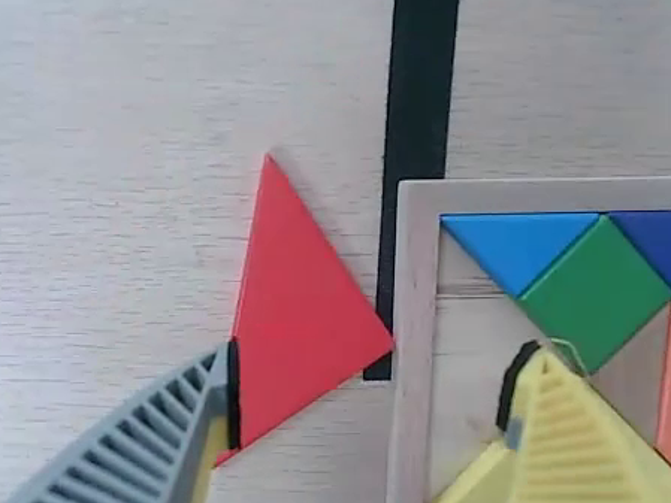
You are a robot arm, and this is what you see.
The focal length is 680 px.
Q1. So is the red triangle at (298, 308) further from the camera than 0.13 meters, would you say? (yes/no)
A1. Yes.

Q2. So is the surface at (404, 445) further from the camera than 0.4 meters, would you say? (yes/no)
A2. No.

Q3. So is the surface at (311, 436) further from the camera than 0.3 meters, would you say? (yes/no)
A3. No.

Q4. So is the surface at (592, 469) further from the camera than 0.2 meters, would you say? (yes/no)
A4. No.

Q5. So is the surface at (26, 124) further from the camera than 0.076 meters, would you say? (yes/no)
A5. Yes.

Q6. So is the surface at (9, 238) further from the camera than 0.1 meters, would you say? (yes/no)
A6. Yes.

